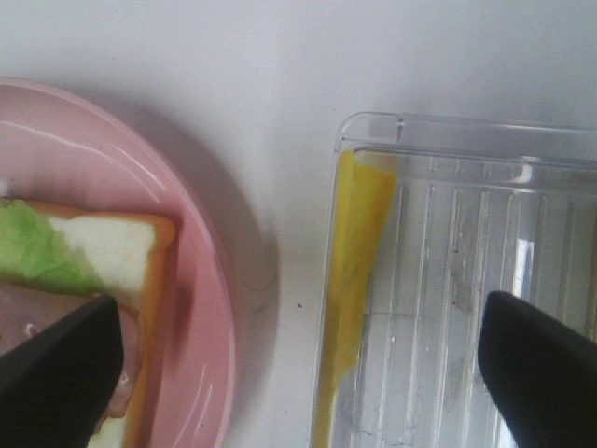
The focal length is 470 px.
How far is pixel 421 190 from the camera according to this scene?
19.9 centimetres

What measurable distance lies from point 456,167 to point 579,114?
0.053 metres

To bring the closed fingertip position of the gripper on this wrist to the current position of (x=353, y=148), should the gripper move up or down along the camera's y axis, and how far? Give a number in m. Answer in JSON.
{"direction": "up", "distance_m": 0.056}

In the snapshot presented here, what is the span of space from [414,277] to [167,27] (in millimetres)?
157

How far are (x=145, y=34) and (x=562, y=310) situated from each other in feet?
0.708

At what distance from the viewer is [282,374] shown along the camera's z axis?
0.206 m

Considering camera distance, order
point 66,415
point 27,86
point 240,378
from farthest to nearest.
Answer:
point 240,378 → point 27,86 → point 66,415

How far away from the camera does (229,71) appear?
210 millimetres

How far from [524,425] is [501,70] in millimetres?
144

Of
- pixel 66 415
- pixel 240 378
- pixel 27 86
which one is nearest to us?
pixel 66 415

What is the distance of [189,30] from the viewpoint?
0.698 ft

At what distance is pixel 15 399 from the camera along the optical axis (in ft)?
0.253

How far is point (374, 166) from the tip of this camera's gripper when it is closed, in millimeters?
92

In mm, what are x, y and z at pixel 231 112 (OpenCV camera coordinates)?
(-30, -43, 210)

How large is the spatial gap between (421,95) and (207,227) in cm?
10.5

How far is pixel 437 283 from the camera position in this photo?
0.650 feet

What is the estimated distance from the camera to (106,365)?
0.111 meters

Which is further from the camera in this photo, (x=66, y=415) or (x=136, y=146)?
(x=136, y=146)

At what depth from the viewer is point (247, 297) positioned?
0.207 meters

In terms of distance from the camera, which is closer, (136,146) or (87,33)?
(136,146)

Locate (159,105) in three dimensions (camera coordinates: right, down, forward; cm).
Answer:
(-6.3, -4.6, 21.4)

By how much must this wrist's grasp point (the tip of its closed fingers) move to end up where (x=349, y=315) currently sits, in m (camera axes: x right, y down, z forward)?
(0.020, 0.012, 0.066)

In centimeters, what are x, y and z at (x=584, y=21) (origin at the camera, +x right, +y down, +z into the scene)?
(11.7, -7.6, 19.2)

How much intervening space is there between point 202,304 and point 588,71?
7.31 inches

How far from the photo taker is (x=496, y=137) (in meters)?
0.193

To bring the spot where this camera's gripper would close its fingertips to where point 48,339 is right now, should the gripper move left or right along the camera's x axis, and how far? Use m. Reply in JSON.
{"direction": "left", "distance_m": 0.050}

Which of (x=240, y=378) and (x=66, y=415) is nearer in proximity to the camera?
(x=66, y=415)
